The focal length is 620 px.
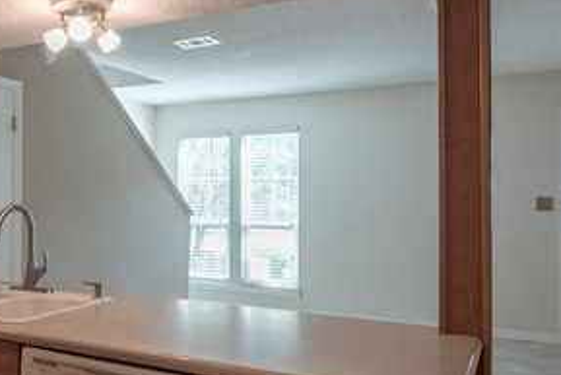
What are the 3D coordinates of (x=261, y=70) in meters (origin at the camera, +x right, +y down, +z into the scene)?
(-0.20, -1.03, 5.50)

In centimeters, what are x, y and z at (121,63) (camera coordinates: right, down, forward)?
(-133, -104, 497)

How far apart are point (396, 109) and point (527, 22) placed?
223cm

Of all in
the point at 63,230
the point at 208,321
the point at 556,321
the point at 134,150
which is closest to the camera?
the point at 208,321

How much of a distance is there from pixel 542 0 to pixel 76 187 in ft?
9.59

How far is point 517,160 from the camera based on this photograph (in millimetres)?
5983

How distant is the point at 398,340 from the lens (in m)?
1.84

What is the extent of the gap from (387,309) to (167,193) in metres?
2.80

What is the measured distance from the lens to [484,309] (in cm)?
189

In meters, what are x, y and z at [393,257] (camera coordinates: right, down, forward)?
(1.05, 0.69, 6.44)

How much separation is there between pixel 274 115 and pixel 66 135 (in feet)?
11.2

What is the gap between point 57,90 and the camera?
3.68 meters

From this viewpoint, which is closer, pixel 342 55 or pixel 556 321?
pixel 342 55

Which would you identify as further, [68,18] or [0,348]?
[68,18]

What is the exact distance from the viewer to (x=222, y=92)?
21.6 ft

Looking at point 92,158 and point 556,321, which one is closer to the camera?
point 92,158

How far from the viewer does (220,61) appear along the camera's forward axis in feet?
16.5

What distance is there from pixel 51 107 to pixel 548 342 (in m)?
4.70

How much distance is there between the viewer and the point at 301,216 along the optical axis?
6798 millimetres

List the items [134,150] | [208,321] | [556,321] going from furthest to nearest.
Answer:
[556,321], [134,150], [208,321]

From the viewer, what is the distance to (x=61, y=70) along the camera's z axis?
3.72 metres

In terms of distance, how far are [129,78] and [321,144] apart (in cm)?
217

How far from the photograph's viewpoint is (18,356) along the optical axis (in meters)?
1.76
